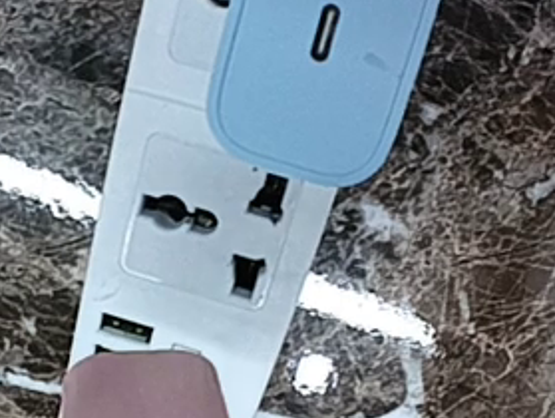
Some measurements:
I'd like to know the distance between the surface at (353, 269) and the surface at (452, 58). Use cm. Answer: Roughly 6.1 cm.
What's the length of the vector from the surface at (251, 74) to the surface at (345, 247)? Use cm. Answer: Around 9.3 cm.
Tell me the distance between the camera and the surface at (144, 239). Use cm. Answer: The surface at (144, 239) sits about 14.9 cm away.
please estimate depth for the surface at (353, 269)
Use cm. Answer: Maybe 18.2 cm.
